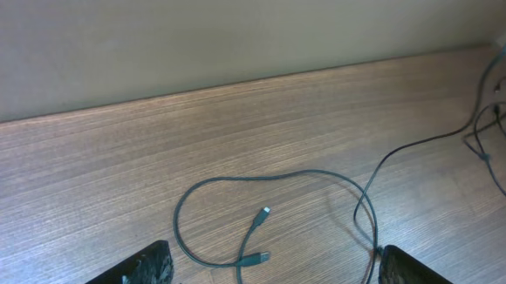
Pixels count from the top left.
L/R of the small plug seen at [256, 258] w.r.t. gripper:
left
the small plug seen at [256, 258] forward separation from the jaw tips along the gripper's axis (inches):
8.4
